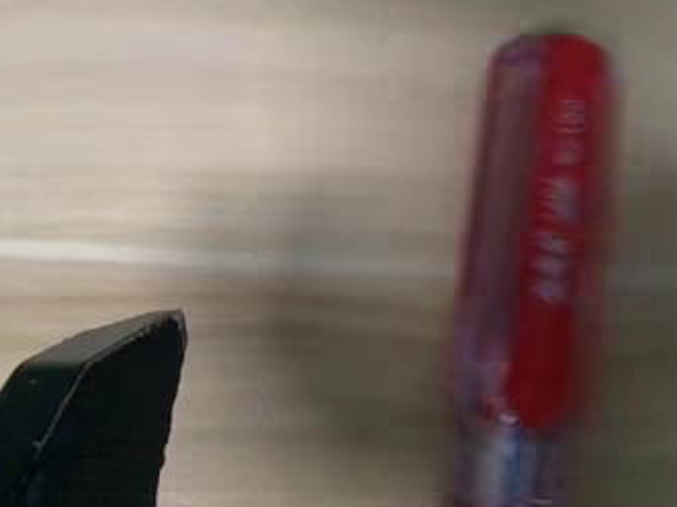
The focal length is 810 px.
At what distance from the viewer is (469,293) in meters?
0.133

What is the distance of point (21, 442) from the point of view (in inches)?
2.67

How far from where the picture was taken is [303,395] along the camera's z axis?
5.25 inches

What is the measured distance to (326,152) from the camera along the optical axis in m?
0.145

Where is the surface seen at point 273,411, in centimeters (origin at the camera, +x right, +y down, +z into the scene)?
(-1.1, 2.6, 13.2)

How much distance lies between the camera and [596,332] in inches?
5.33

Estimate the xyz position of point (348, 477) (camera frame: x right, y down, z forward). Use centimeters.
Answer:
(0.2, 3.6, 13.0)

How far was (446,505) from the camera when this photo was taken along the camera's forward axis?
0.411 ft

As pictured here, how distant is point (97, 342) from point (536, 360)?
0.068m

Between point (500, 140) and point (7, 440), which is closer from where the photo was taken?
point (7, 440)

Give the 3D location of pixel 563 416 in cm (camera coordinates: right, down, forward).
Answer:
(3.5, 2.5, 12.3)

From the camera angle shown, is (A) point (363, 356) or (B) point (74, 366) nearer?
(B) point (74, 366)

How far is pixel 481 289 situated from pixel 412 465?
0.101 feet

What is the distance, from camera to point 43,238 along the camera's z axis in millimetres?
141

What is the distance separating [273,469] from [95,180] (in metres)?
0.059

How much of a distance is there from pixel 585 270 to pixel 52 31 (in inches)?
4.12

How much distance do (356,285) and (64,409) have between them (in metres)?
0.073

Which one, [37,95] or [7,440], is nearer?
[7,440]

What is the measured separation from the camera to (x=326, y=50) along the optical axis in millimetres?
150

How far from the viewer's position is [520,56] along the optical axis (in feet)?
0.448
